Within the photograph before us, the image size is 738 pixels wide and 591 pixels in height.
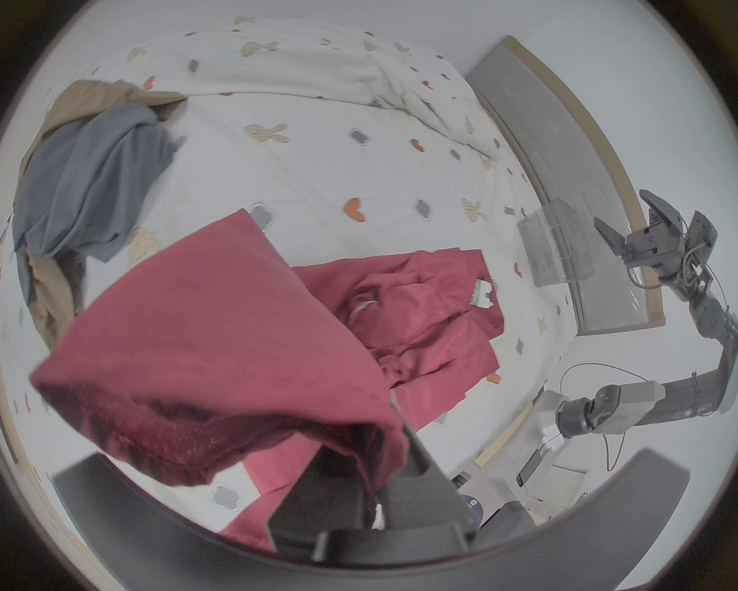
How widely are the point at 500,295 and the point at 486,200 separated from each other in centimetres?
25.6

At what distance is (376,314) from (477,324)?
0.638 feet

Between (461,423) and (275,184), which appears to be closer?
(275,184)

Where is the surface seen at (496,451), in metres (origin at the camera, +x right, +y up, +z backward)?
(0.276, -0.334, -0.317)

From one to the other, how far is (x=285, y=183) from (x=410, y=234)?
8.53 inches

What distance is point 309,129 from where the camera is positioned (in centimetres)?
29.3

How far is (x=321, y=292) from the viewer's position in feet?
0.784

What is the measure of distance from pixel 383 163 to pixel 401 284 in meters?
0.251

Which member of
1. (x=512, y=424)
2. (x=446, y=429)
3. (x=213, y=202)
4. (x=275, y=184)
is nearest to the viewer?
(x=213, y=202)

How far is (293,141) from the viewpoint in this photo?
277 mm

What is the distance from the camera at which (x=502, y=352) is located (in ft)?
1.233

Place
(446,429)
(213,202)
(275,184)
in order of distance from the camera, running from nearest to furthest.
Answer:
(213,202)
(275,184)
(446,429)

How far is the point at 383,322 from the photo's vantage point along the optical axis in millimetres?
228

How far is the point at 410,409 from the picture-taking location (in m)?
0.229

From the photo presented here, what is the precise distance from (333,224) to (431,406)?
289 mm

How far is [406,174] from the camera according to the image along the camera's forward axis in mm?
354

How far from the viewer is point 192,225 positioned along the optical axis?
200mm

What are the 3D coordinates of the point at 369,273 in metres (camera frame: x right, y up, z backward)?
(0.000, 0.031, -0.264)

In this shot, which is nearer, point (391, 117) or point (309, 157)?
point (309, 157)

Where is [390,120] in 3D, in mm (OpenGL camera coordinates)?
(50, 417, -375)

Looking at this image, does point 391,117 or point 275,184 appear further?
point 391,117

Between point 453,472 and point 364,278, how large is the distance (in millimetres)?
398

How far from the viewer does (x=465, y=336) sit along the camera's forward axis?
296mm
